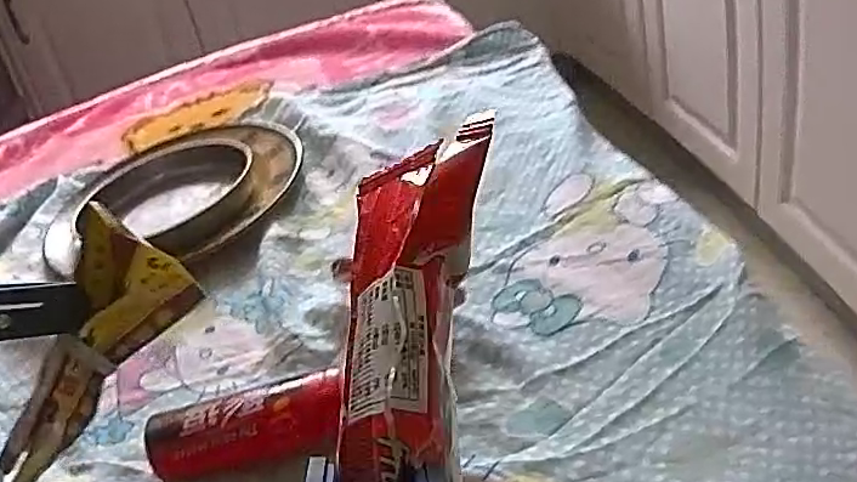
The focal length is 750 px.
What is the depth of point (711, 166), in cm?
122.1
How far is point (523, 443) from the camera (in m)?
0.300
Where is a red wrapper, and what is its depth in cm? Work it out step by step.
Pixel: (416, 209)
Edge pixels: (342, 404), (450, 418)
Span in the image = sqrt((450 - 342)^2 + (418 - 404)^2) = 109 px
True span ≈ 1.9 cm
Distance from the camera = focal length * true span / span in the image = 750 * 1.9 / 109 = 13.1 cm
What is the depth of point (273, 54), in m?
0.768
